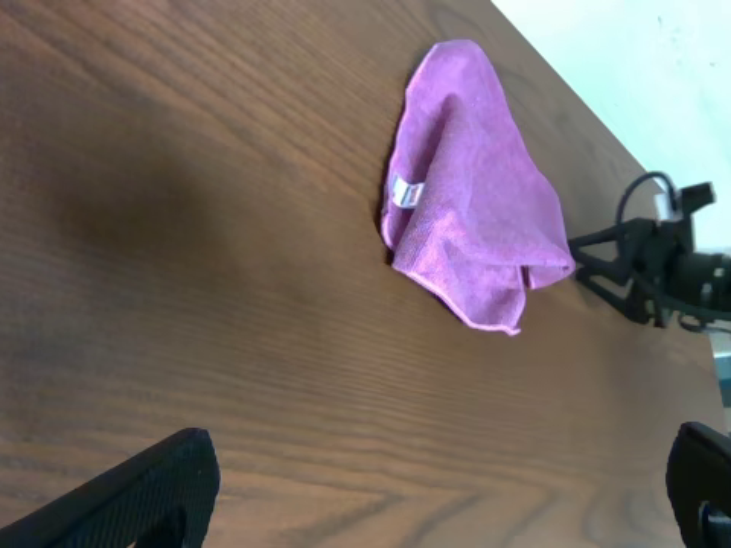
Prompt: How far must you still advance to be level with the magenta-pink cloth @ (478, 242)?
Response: 10.8 inches

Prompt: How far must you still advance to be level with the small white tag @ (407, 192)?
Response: 11.1 inches

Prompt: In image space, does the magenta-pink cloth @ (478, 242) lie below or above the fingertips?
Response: Above

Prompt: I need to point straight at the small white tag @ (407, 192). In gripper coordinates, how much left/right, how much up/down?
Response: Left 0.8 inches, down 1.3 inches

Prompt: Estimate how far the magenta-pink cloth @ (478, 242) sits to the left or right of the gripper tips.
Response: Right 1.3 inches

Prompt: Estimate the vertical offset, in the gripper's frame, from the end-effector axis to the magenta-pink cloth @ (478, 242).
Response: Down 2.7 inches

